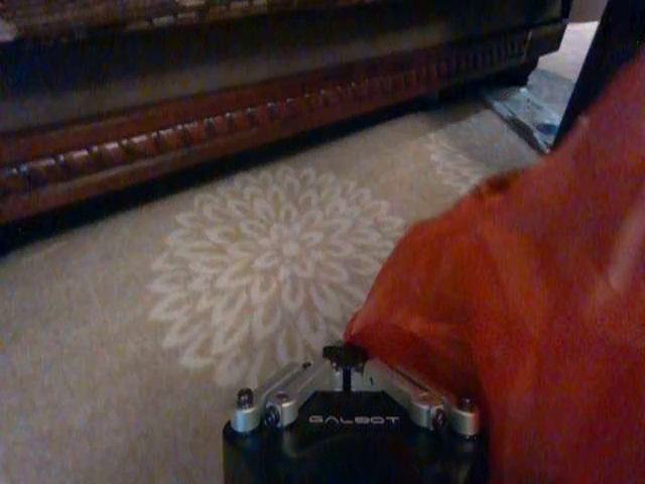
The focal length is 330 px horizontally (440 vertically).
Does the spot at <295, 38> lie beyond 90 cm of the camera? no
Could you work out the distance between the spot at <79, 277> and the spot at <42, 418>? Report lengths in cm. approx. 18.6 cm
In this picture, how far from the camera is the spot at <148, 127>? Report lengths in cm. approx. 50.5 cm
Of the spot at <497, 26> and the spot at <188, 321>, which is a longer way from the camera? the spot at <497, 26>
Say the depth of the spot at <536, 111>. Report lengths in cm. approx. 104.7 cm
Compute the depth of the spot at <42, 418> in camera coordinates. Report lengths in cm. approx. 36.3 cm
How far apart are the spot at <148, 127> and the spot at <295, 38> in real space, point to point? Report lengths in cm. approx. 27.9 cm
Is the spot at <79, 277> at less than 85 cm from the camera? yes
